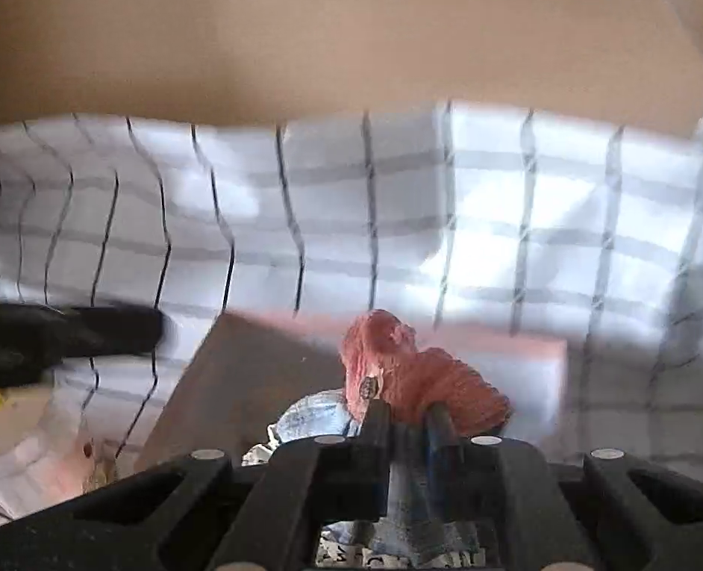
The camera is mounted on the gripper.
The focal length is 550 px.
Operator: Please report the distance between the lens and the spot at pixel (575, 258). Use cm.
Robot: 29.5 centimeters
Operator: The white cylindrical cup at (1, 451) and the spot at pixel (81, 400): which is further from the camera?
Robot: the spot at pixel (81, 400)
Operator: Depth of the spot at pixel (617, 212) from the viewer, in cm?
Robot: 26.9 centimeters
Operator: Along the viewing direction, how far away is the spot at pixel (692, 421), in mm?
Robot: 295 millimeters
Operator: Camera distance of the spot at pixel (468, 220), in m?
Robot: 0.316 meters
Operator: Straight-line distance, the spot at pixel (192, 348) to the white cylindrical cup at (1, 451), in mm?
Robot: 159 millimeters
